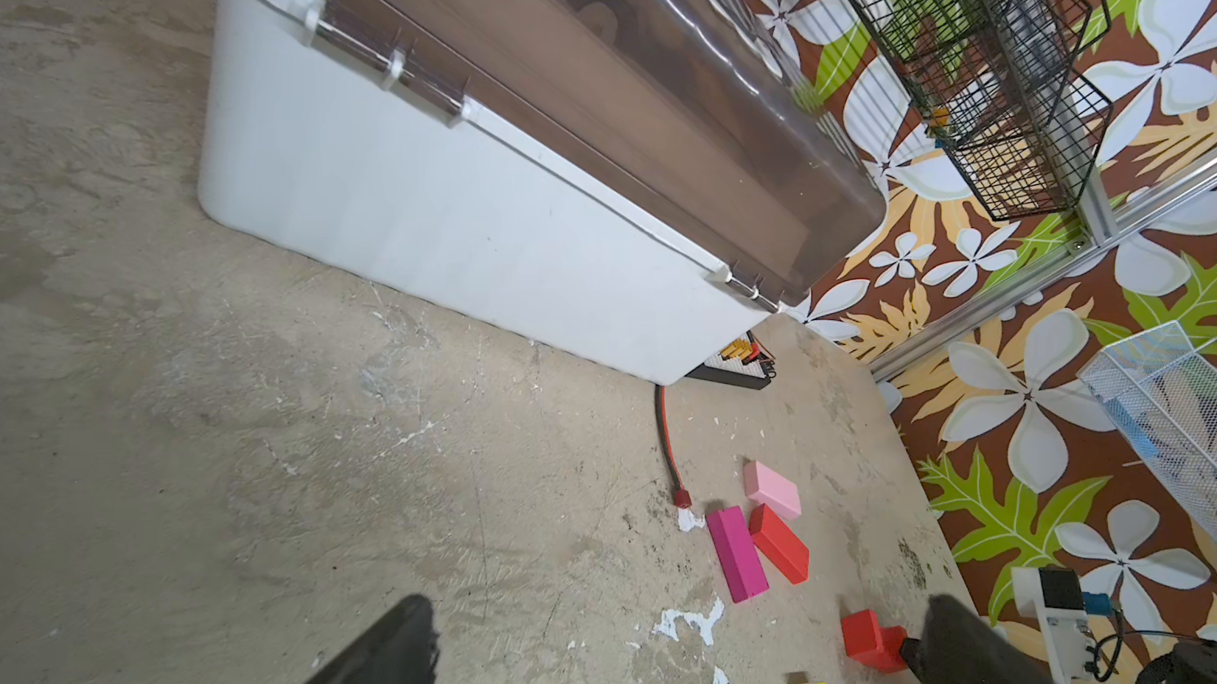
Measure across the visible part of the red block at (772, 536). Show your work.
True size ≈ 6.8 cm
Edge pixels: (752, 513), (807, 576)
Size in pixels = √((807 - 752)² + (576 - 513)²) = 84 px
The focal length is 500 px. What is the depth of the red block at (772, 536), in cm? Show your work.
Depth = focal length · true size / size in pixels = 500 · 6.8 / 84 = 40.5 cm
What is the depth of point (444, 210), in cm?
24.6
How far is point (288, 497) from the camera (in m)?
0.21
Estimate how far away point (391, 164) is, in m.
0.22
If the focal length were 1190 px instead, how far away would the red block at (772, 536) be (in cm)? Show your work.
Depth = focal length · true size / size in pixels = 1190 · 6.8 / 84 = 96.3 cm
